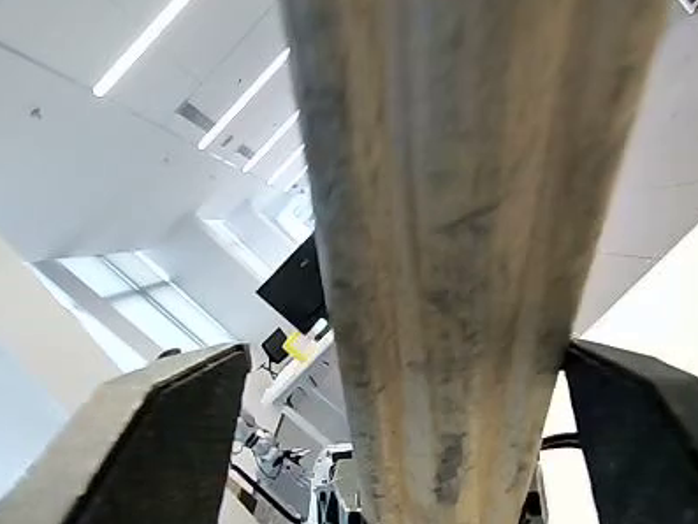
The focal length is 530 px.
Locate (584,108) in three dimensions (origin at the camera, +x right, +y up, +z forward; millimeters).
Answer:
(28, 18, 64)

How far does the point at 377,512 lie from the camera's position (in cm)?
11.6

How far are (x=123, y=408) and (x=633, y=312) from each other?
68.2 cm

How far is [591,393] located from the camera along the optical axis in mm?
78

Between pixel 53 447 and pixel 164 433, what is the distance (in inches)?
0.48

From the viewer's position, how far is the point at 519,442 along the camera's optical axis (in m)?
0.097

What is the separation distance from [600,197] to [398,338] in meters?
0.035

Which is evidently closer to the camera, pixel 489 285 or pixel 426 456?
pixel 489 285

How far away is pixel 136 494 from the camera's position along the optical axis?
6.5cm

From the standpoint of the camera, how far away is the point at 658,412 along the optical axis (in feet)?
0.200

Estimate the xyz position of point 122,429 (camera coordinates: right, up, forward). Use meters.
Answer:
(-0.027, -0.021, 0.067)

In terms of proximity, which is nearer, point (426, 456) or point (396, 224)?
point (396, 224)

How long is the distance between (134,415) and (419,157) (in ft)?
0.157

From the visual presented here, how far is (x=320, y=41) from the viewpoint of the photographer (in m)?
0.061

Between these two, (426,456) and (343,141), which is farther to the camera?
(426,456)

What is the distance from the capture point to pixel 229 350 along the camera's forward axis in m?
0.095

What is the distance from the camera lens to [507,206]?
0.227 feet

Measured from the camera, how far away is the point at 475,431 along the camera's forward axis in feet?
0.302

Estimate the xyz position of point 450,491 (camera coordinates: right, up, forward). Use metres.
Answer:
(0.021, -0.047, 0.103)

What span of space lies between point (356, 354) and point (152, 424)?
0.099 ft
